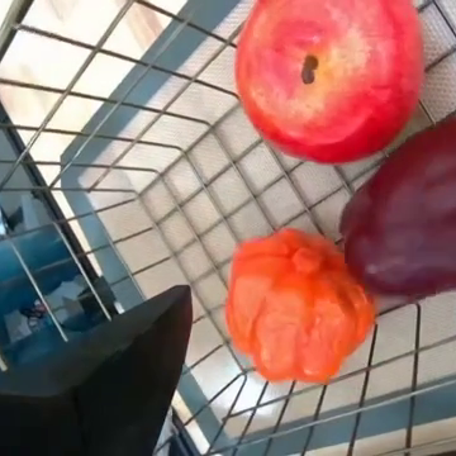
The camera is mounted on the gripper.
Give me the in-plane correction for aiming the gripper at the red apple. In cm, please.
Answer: Approximately 0.5 cm to the right and 5.7 cm up.
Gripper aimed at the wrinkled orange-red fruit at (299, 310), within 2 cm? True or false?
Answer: false
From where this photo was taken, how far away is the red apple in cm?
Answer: I'd estimate 14.5 cm.
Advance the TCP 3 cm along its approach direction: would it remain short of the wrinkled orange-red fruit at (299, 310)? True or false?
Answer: true
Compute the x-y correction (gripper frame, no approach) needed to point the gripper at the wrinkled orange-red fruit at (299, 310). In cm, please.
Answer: The alignment correction needed for the wrinkled orange-red fruit at (299, 310) in the tool frame is 0.4 cm to the left and 4.1 cm down.
